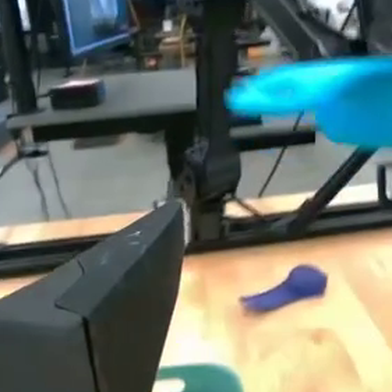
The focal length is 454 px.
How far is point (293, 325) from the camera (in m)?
0.53
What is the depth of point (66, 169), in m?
3.30
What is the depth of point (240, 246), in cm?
70.7
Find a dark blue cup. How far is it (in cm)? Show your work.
Pixel: (283, 291)
Endpoints: (240, 301), (326, 276)
Size in the image = √((326 − 240)² + (301 − 276)²) = 90 px
Actual size ≈ 12.0 cm
Depth = focal length × actual size ÷ size in the image = 454 × 12.0 ÷ 90 = 60.5 cm
